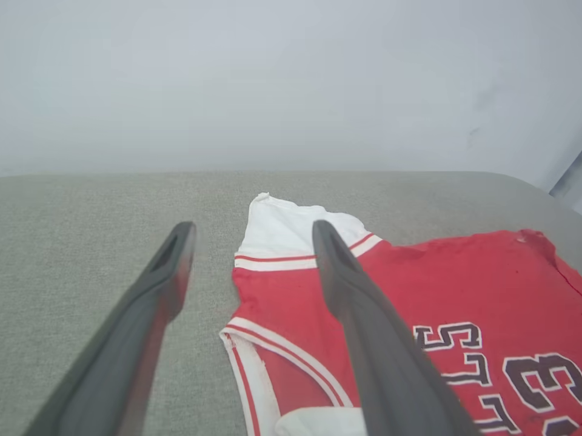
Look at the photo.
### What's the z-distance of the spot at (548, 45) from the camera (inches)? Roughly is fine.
28

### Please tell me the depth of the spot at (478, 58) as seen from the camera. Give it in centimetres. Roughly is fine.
68

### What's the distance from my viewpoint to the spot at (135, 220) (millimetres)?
325

